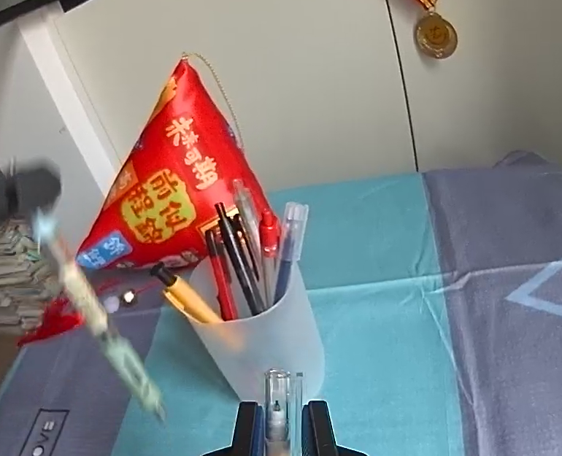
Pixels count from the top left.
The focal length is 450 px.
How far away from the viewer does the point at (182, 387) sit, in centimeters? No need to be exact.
33
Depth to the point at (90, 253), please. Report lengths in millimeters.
402
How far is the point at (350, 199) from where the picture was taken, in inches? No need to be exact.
19
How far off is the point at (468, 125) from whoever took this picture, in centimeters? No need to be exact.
64
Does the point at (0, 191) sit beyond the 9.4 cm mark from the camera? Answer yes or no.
Yes.
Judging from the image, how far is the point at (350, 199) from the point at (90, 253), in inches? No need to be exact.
11
